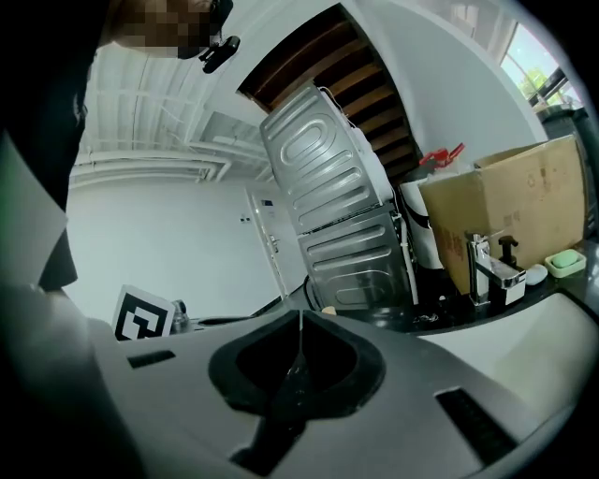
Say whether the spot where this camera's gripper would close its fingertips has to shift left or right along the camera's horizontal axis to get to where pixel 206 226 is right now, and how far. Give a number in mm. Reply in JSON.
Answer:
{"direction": "left", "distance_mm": 1293}

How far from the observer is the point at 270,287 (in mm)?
2218

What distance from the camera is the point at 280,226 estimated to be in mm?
2756

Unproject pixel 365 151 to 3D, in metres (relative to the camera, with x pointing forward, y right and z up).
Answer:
(0.594, 0.316, 0.438)

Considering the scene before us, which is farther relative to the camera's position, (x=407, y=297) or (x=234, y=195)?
(x=234, y=195)

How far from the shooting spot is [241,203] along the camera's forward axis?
2.253 m

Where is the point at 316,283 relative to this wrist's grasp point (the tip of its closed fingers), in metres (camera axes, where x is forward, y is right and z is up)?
(0.687, 0.097, -0.201)

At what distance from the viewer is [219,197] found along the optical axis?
197.6 centimetres

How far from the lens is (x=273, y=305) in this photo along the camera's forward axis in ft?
7.110

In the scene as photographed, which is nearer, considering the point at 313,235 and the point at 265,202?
the point at 313,235

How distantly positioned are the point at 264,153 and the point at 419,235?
2304 mm

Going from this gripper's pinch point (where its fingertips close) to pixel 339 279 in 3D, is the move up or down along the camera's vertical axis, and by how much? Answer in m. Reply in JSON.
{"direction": "down", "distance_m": 0.150}

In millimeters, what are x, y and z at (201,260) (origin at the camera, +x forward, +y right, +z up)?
(1572, -1264, -261)

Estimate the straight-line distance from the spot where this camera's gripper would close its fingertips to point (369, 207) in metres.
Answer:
0.574

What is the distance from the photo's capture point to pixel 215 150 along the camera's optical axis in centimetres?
151.6

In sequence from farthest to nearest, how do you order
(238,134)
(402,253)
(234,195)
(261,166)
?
(261,166) > (234,195) > (238,134) > (402,253)

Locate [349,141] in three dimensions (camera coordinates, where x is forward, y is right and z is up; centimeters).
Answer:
(54.0, 21.6, 44.1)

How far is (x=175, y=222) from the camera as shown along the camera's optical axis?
1.422 metres

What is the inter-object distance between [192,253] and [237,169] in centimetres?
170.9

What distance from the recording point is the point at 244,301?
72.23 inches

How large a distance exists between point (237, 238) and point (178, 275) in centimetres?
96.9

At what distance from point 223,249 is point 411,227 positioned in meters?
2.219

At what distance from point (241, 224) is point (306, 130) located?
6.062ft

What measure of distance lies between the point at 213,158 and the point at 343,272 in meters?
2.030

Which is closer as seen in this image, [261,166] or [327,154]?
[327,154]

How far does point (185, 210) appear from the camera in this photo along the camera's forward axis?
1.552 m

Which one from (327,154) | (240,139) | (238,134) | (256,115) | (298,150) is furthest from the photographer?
(238,134)
